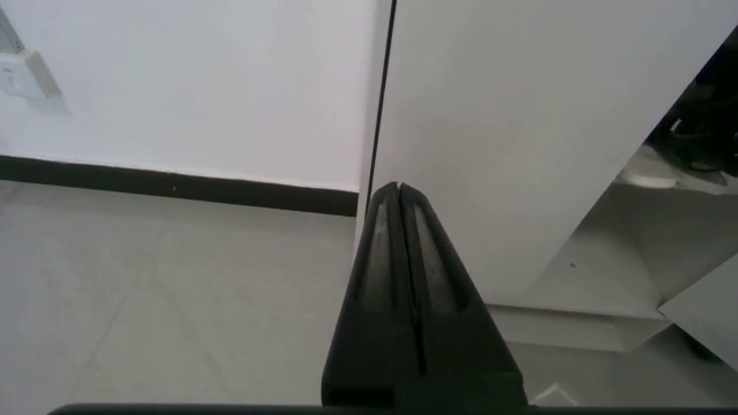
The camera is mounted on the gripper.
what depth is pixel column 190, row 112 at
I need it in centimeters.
59.9 centimeters
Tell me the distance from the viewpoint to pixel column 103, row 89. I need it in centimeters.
58.0 centimeters
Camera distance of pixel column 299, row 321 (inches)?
23.5 inches
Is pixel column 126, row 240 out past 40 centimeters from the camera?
yes
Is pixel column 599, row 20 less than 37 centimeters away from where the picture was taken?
yes
